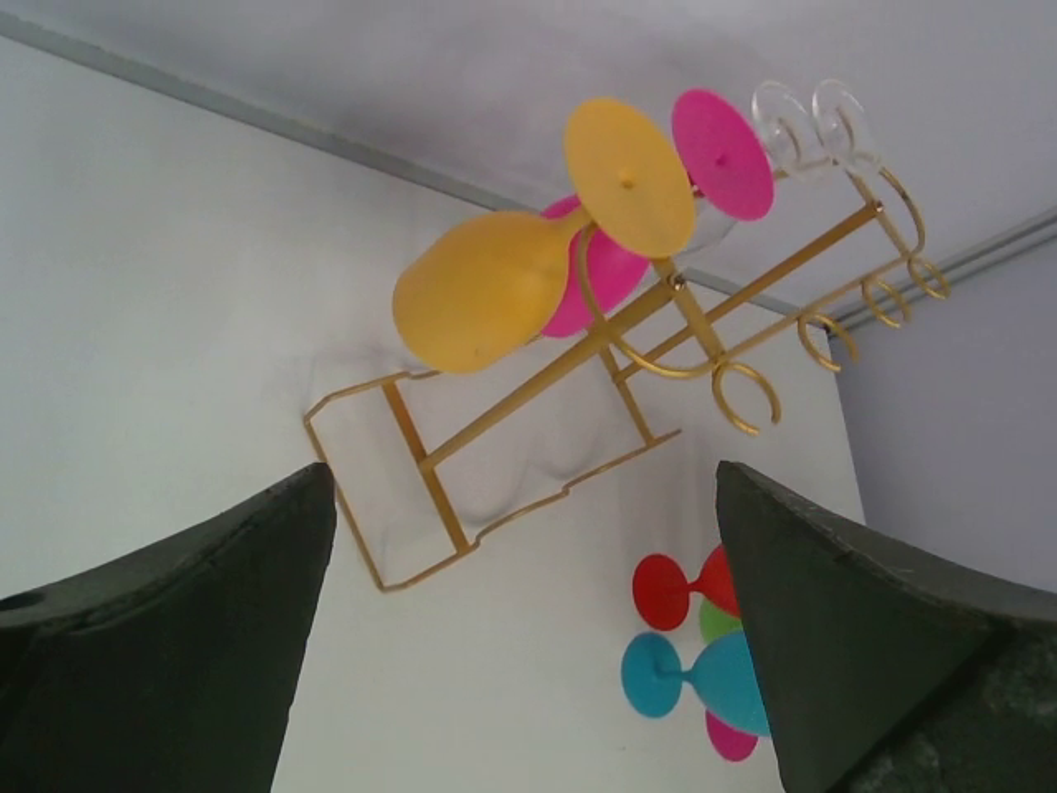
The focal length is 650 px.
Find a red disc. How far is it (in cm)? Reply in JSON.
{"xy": [658, 585], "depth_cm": 64.5}
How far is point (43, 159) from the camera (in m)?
0.474
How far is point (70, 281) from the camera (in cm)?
45.5
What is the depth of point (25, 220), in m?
0.453
